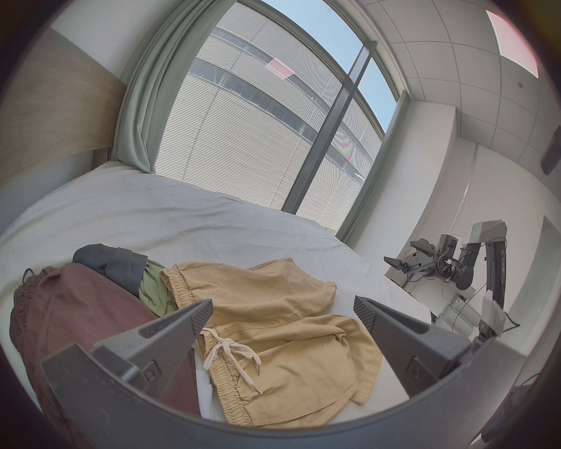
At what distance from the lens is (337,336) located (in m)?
0.307

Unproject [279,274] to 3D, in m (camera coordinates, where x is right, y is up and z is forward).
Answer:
(-0.004, -0.144, 0.429)

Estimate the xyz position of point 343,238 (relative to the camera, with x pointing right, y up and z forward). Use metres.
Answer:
(0.917, -0.198, 2.113)

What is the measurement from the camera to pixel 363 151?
1801mm

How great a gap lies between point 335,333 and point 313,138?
165.3cm

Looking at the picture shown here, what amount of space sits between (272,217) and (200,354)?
3.205 ft

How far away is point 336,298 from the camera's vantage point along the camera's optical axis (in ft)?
1.610

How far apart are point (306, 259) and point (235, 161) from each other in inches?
37.37

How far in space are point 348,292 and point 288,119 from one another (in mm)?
1421

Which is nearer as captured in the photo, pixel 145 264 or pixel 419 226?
pixel 145 264

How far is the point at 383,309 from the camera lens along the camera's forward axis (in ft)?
0.211

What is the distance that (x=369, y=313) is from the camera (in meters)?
0.070

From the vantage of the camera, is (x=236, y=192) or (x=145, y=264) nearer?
(x=145, y=264)

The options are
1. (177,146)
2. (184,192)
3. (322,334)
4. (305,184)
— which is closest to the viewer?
(322,334)

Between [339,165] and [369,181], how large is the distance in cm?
54.8

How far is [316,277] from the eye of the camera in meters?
0.577

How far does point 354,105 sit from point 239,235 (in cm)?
199.7

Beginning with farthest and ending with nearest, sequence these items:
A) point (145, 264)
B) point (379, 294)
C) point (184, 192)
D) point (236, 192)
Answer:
1. point (236, 192)
2. point (184, 192)
3. point (379, 294)
4. point (145, 264)

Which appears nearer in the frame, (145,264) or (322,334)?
(145,264)

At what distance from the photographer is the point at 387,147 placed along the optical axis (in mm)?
1698

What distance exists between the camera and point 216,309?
0.221m

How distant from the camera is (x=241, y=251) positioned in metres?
0.511

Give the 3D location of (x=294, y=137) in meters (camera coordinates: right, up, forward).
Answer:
(0.137, 0.840, 1.334)
